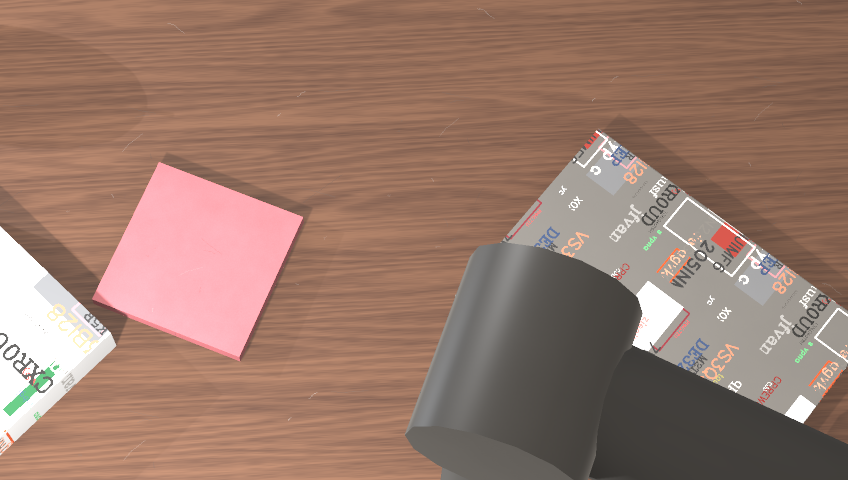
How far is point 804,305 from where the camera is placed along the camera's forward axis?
138.5 centimetres

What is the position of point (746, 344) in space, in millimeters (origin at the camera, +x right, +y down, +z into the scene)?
(215, 70, 1375)

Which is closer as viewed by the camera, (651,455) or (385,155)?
(651,455)

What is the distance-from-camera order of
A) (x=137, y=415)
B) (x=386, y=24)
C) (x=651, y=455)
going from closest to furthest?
1. (x=651, y=455)
2. (x=137, y=415)
3. (x=386, y=24)

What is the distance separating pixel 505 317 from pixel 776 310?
2.401ft

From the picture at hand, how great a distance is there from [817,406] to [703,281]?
4.41 inches

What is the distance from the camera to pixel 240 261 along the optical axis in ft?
4.588

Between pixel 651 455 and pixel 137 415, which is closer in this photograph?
pixel 651 455

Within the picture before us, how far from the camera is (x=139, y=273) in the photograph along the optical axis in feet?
4.576

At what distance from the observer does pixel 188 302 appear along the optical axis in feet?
4.553

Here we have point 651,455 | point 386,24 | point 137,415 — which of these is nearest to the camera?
point 651,455

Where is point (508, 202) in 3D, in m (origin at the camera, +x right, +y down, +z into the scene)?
(0.058, -0.026, 1.426)

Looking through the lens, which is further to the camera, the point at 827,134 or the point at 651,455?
the point at 827,134

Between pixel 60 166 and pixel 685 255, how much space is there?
1.428 ft

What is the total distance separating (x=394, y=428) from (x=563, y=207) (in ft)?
0.627

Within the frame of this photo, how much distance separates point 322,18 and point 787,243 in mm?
365

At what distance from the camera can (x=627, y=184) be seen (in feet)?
4.643

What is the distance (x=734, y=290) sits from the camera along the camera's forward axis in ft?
4.554

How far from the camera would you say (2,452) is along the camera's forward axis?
1359mm

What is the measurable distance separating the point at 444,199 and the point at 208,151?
0.168 metres

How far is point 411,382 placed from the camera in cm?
137.9

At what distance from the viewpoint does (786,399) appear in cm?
136.1

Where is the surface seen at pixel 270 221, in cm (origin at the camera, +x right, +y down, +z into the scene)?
(-10.5, -1.3, 140.9)
